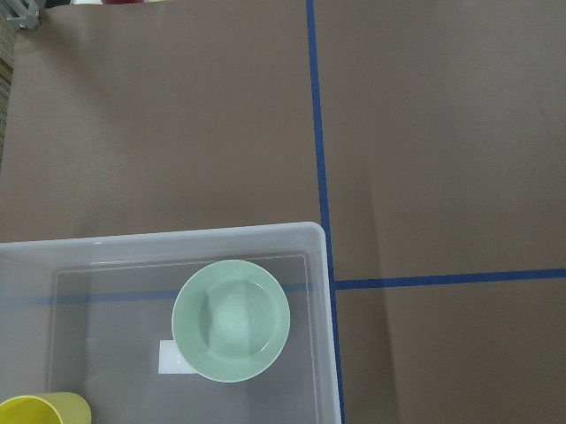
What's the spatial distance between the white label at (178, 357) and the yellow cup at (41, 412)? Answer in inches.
about 5.5 inches
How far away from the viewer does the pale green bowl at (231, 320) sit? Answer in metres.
about 0.454 metres
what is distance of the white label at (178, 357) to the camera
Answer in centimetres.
about 44.8 centimetres
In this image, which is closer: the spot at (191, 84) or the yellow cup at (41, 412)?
the yellow cup at (41, 412)
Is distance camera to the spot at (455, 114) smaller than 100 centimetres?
yes
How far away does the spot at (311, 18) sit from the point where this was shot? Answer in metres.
about 0.544 metres
